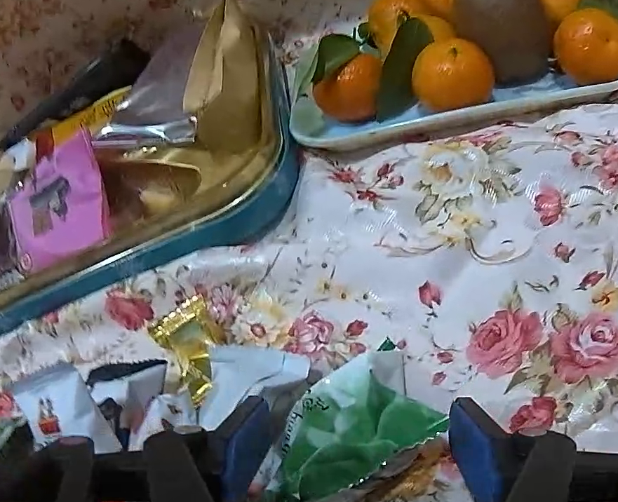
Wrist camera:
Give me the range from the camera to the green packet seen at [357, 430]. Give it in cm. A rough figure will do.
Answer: about 13 centimetres
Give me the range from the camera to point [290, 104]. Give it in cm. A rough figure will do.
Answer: about 28 centimetres
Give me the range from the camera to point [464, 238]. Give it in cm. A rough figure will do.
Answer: about 20 centimetres
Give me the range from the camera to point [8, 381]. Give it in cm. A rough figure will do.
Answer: about 26 centimetres
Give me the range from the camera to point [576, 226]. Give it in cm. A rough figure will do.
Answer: about 18 centimetres
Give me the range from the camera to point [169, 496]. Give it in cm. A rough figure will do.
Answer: about 7 centimetres
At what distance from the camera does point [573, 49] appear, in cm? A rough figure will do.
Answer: about 22 centimetres
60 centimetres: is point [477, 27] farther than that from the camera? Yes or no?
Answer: no
